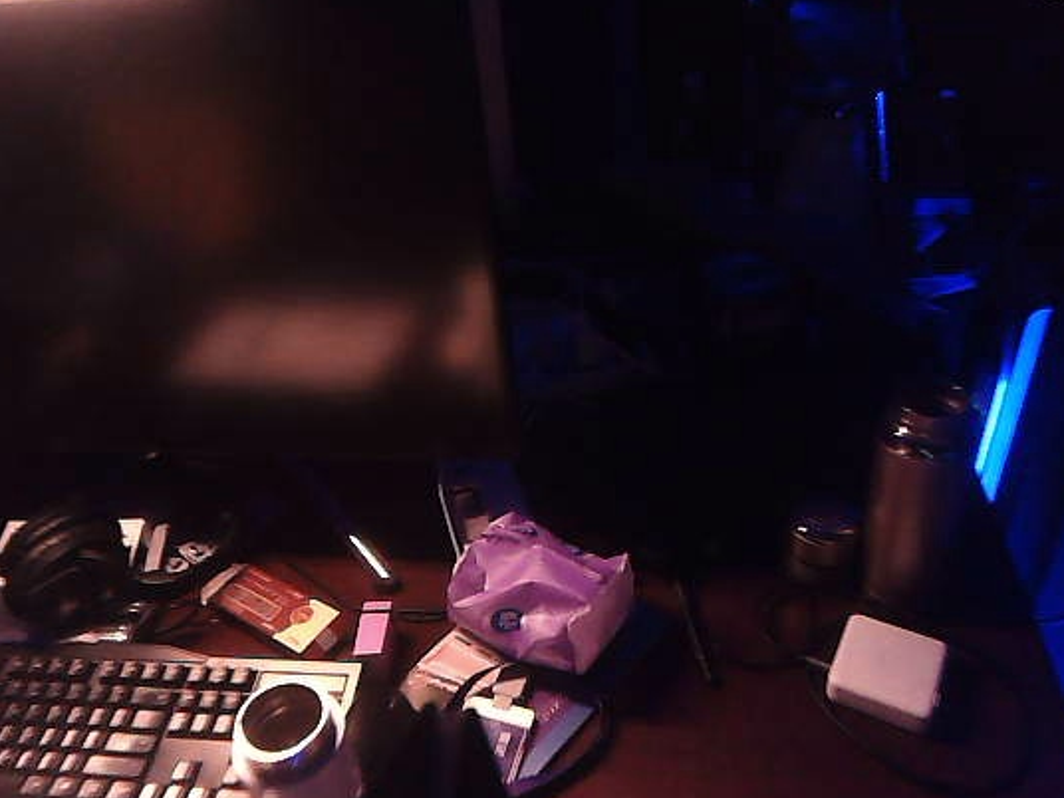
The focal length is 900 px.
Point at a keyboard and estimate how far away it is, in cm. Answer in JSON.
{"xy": [14, 739], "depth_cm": 73.4}
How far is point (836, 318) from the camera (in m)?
1.122
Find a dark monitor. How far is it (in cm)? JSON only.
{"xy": [187, 209], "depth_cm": 71.7}
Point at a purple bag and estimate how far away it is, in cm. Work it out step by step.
Location: (534, 596)
Endpoints: (458, 564), (620, 624)
Size in pixels = sqrt((620 - 458)**2 + (624 - 564)**2) = 173 px
Physical size ~ 14.8 cm
Distance from the camera = focal length * physical size / size in pixels = 900 * 14.8 / 173 = 77.0 cm
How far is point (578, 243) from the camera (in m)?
1.250
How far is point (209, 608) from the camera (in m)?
0.867
